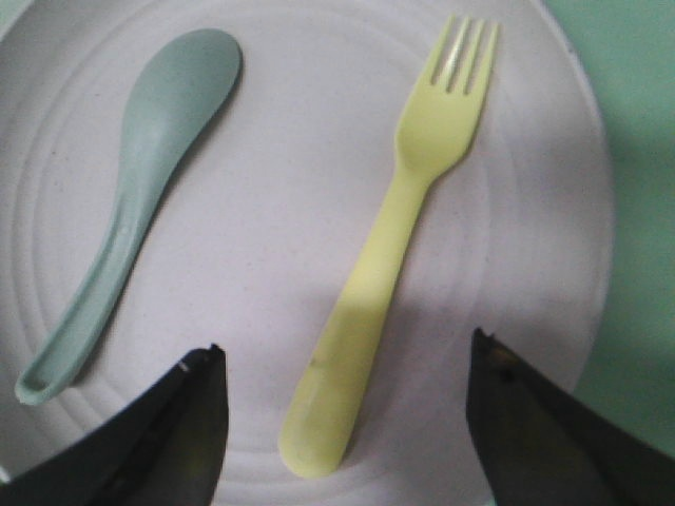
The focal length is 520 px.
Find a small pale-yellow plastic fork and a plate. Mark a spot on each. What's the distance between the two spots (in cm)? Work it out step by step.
Small pale-yellow plastic fork: pixel (441, 113), depth ≈ 18.1 cm
Plate: pixel (251, 247), depth ≈ 19.0 cm
Offset across the image ≈ 8.2 cm
Depth offset = 19.0 - 18.1 = 0.9 cm
Straight-line distance = sqrt(offset across the image^2 + depth offset^2) = sqrt(8.2^2 + 0.9^2) = 8.2 cm
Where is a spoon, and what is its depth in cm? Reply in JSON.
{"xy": [184, 84], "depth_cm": 18.6}
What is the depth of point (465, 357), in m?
0.172
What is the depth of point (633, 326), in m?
0.166
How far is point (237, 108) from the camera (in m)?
0.197
